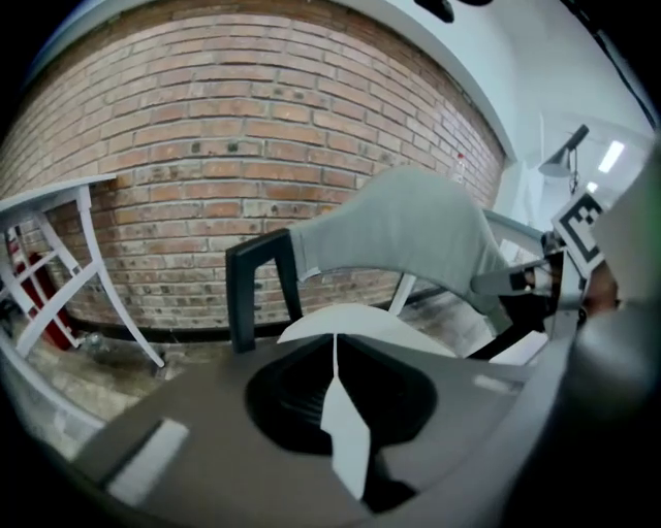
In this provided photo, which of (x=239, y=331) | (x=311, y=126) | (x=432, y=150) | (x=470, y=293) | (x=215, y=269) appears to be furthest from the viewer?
(x=432, y=150)

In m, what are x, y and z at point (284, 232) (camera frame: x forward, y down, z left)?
(0.227, -0.042, 0.071)

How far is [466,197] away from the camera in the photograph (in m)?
0.287

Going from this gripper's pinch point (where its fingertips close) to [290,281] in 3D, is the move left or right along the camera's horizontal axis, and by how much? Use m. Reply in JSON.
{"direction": "left", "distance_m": 0.083}

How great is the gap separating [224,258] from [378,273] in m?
0.683

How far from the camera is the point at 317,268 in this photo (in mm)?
321

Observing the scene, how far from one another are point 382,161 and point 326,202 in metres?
0.270

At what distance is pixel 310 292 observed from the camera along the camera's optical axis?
67.2 centimetres

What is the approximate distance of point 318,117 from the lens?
0.370 meters

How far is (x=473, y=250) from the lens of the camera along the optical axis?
0.285 metres

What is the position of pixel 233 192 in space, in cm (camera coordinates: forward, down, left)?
(39.1, -19.9, 28.6)

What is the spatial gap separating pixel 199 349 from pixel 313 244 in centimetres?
79.5

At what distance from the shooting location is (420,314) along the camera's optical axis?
101.0cm

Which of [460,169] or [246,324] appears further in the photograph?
[460,169]

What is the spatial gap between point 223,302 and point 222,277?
0.121 m

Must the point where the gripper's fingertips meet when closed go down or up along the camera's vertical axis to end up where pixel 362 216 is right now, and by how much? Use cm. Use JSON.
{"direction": "up", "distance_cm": 14.9}

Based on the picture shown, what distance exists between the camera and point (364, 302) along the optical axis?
853 millimetres

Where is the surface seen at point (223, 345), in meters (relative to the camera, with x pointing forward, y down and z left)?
(0.603, 0.413, 0.518)

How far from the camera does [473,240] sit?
0.284 m

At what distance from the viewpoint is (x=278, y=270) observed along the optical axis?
0.252 meters

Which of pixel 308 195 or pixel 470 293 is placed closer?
pixel 470 293

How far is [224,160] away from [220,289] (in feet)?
1.448

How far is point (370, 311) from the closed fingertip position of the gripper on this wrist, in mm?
269

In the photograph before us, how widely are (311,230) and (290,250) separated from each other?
0.051m

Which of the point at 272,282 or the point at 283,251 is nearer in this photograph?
the point at 283,251

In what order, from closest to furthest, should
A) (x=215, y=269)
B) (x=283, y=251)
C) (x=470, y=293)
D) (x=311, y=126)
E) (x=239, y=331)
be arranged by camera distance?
(x=239, y=331) → (x=283, y=251) → (x=470, y=293) → (x=311, y=126) → (x=215, y=269)

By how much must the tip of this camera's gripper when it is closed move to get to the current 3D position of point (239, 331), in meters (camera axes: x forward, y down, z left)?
(0.064, 0.040, 0.128)
